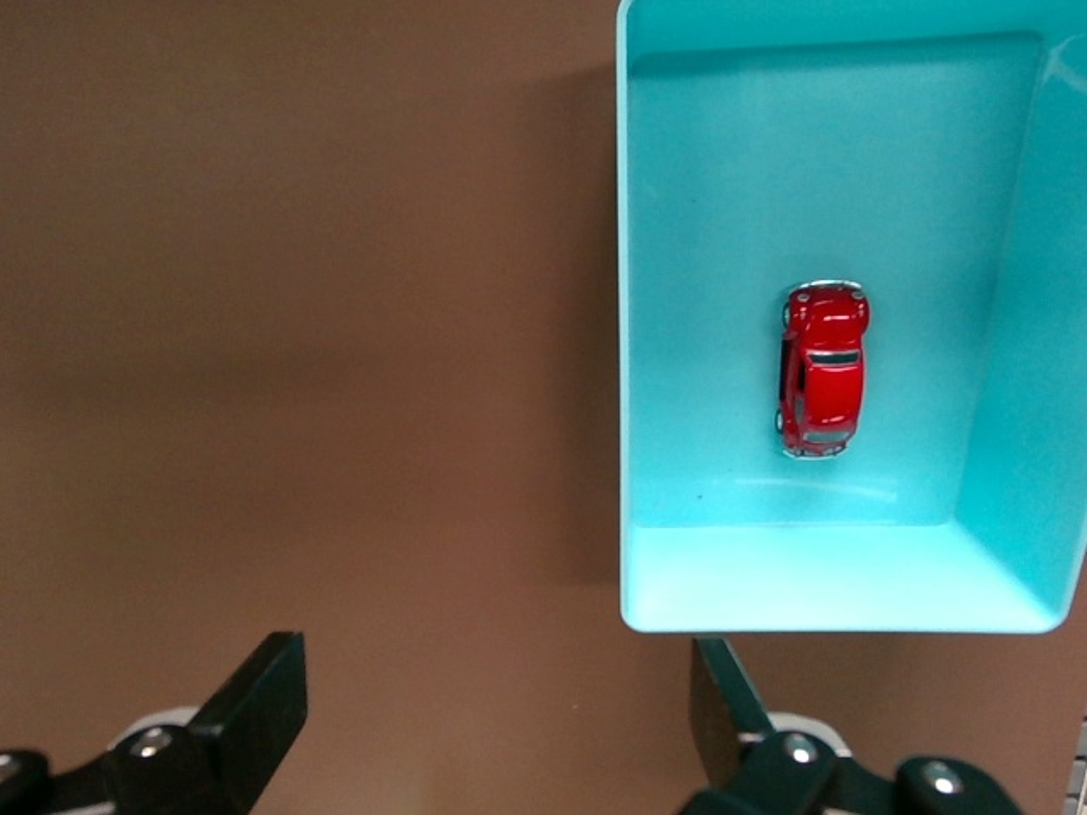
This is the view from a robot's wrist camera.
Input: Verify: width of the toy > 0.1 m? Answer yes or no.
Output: No
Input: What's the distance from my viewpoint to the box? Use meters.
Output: 0.402
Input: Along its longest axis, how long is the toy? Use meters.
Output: 0.110
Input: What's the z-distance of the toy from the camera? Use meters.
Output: 0.385
